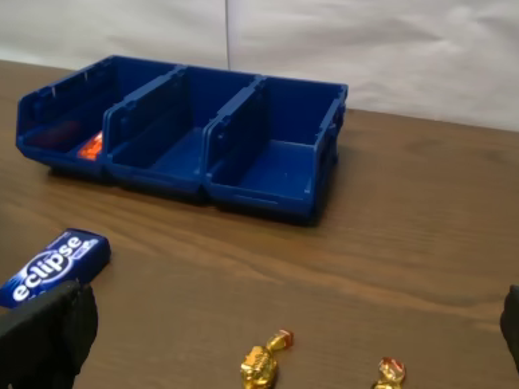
Operator: Find: distance between gripper tips and the blue pack @ 48,268.
A: 55 cm
B: 27 cm
Robot: B
Operator: What distance lies between the tray @ 187,134 and the tips of the gripper?
A: 20 cm
B: 30 cm
C: 44 cm
D: 14 cm
Robot: C
